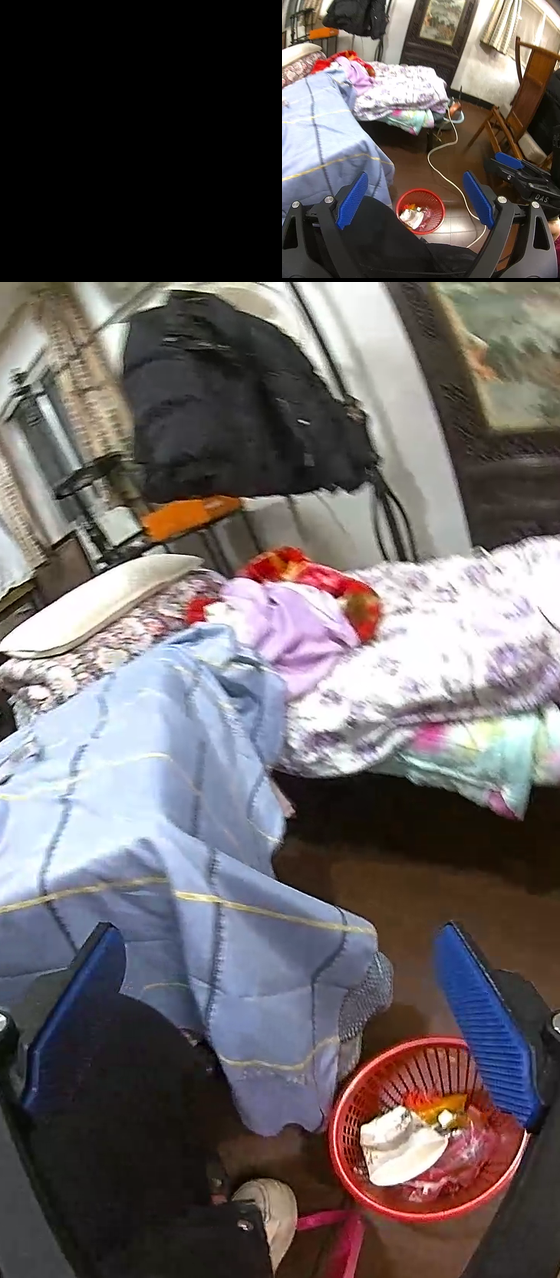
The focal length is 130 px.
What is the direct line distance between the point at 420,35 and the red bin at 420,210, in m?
approximately 1.402 meters
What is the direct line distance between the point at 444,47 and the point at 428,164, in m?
approximately 1.103 meters
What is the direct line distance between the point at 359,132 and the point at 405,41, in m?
approximately 1.207 meters
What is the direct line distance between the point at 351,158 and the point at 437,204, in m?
approximately 0.444 meters
